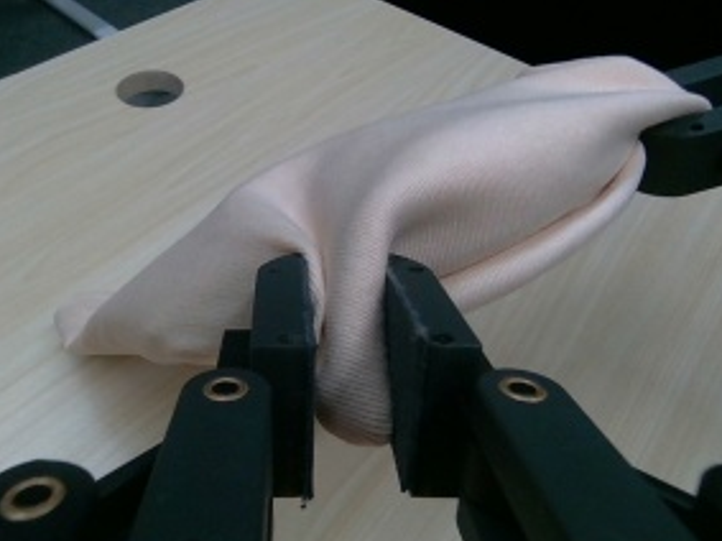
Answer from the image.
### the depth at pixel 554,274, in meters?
The depth is 0.335m.

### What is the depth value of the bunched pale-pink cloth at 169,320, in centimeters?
The depth is 15.5cm.

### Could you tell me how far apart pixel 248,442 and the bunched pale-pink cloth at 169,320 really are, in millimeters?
I get 105mm.

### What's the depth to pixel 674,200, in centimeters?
Pixel 674,200 sits about 39.2cm away.

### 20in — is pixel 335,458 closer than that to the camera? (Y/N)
Y

